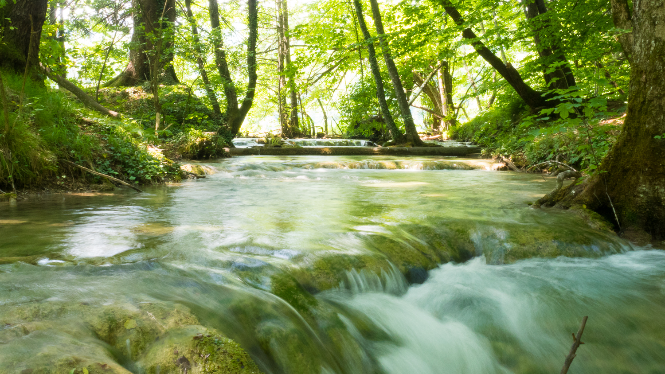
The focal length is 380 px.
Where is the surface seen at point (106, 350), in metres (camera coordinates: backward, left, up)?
(-1.49, 0.89, -0.65)

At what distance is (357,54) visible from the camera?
1712 centimetres

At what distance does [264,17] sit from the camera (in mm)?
22547

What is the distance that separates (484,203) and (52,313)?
505cm

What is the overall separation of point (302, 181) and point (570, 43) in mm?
7694

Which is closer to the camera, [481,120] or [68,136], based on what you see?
[68,136]

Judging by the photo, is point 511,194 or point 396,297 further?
point 511,194

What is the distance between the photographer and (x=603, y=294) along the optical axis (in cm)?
299

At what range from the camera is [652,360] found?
2262 millimetres

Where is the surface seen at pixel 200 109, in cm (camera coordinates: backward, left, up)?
(-1523, 534, 314)

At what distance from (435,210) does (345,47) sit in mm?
11939

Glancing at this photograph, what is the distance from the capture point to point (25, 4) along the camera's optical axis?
6.43 metres

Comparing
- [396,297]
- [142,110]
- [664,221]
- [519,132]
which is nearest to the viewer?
[396,297]

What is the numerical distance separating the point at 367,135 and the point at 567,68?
32.9ft

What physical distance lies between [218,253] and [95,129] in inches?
226

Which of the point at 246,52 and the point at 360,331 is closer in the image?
the point at 360,331

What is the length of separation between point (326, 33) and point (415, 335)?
47.9 ft

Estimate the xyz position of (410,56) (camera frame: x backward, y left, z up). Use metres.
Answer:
(-18.86, -3.89, 6.50)

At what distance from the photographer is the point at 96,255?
8.93ft

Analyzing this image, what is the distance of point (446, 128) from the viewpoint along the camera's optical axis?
2452 centimetres

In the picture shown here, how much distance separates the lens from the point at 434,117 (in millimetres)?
26750

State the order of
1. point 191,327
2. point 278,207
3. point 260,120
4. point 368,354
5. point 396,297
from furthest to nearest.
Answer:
point 260,120 > point 278,207 > point 396,297 > point 368,354 > point 191,327

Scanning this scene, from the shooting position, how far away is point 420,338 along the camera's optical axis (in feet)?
8.32
